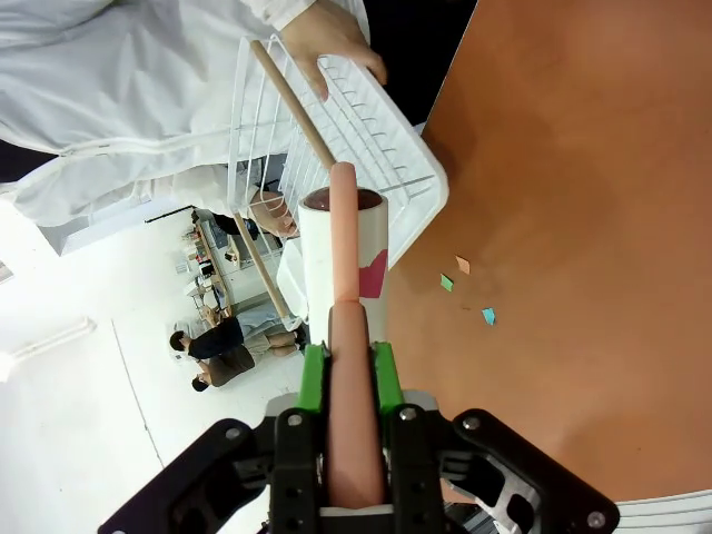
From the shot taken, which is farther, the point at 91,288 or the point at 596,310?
the point at 91,288

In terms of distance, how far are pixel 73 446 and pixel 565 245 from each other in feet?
18.237

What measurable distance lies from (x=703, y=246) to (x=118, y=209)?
5.001 m

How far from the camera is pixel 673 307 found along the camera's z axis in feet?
0.978

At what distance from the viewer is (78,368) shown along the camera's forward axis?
4.282 metres

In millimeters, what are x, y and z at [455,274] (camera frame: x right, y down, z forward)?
(153, -1, 608)

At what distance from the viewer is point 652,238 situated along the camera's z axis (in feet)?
0.993

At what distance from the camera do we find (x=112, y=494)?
3.721m

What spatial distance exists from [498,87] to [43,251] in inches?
184.09

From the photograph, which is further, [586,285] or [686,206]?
[586,285]

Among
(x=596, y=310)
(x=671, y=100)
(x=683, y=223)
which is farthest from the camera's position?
(x=596, y=310)

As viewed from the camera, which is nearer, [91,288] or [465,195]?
[465,195]

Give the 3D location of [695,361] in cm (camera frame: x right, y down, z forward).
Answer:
(33.1, 8.4, 28.3)

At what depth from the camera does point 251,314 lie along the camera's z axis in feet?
14.844

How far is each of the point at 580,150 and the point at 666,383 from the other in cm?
25.9

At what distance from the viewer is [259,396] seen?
474.0 cm

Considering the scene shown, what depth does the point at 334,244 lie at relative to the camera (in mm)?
164

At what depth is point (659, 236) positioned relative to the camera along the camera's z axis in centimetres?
29.5

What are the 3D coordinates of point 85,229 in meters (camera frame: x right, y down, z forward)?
(-3.147, -0.526, 3.901)

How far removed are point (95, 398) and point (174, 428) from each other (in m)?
1.148

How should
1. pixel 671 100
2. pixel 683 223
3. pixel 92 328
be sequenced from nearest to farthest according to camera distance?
pixel 671 100, pixel 683 223, pixel 92 328

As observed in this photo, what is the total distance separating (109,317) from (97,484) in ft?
7.349

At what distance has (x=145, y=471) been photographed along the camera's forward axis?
13.074ft
